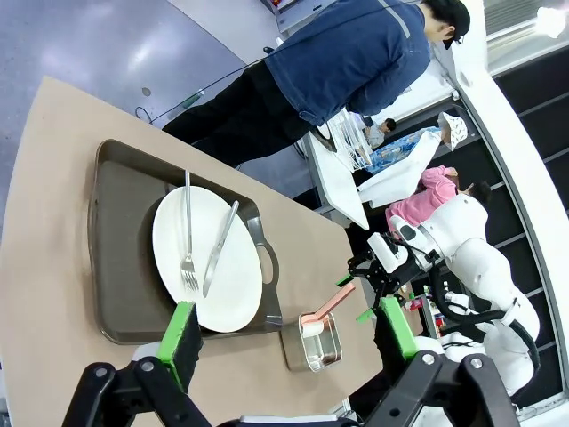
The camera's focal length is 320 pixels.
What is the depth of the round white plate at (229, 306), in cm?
52.4
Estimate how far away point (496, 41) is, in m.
3.20
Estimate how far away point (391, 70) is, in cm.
95.9
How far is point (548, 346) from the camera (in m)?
2.76
